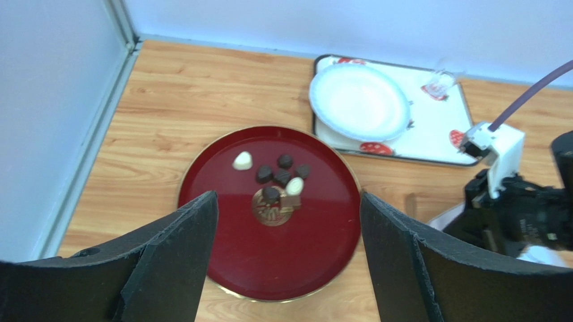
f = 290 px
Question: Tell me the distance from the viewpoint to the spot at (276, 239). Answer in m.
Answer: 0.464m.

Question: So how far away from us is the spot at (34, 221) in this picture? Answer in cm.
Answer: 44.6cm.

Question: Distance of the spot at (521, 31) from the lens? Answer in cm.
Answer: 64.7cm.

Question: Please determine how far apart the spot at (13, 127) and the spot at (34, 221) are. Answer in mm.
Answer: 149mm.

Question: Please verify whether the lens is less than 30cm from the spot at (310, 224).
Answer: No.

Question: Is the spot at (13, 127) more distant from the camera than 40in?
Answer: No.

